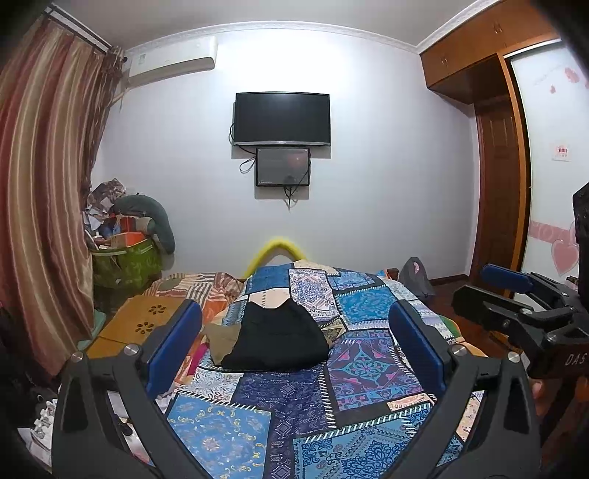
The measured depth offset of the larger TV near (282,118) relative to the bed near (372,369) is 1.08 m.
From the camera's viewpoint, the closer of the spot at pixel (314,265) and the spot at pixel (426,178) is the spot at pixel (314,265).
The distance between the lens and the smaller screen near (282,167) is 1.60 m.
